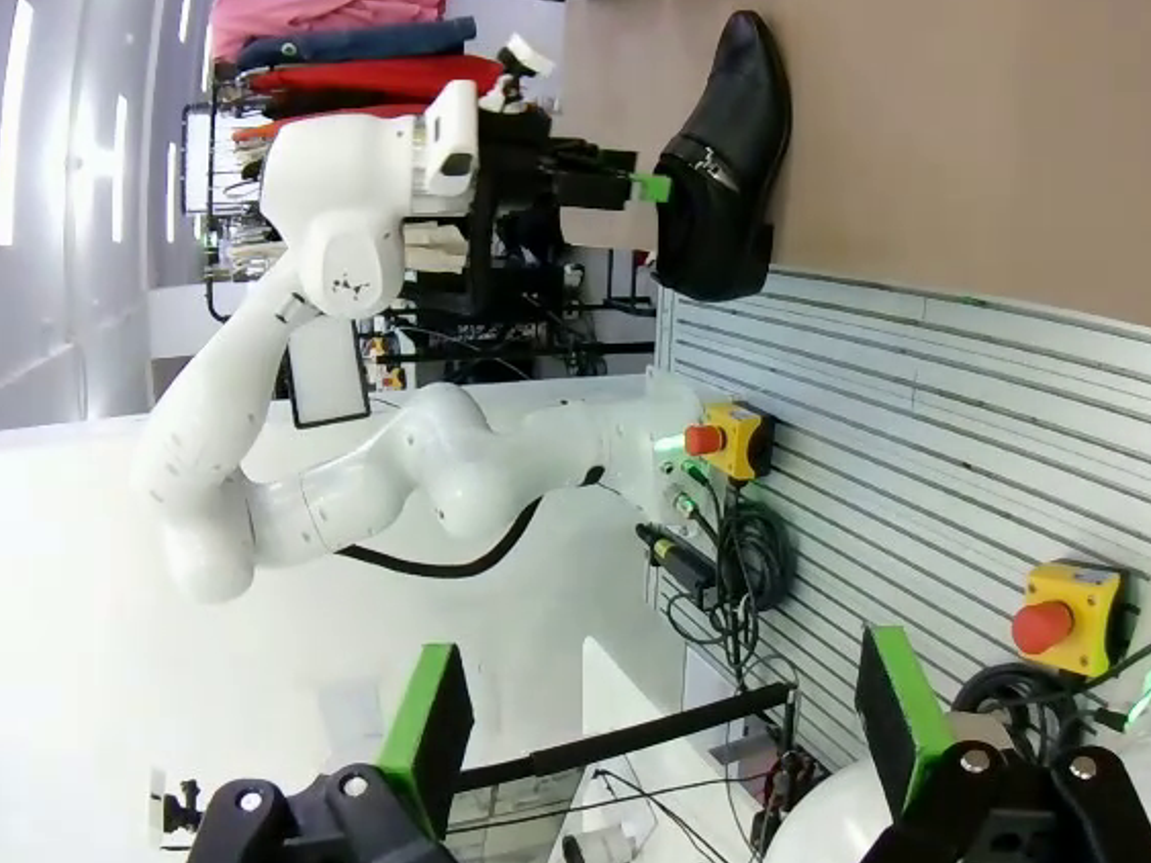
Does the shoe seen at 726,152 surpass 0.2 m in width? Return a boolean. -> False
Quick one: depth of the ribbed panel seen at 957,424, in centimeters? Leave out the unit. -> 66.2
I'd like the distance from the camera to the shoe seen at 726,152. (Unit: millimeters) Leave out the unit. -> 608
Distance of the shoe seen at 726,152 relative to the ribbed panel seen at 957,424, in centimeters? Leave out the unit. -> 32.7
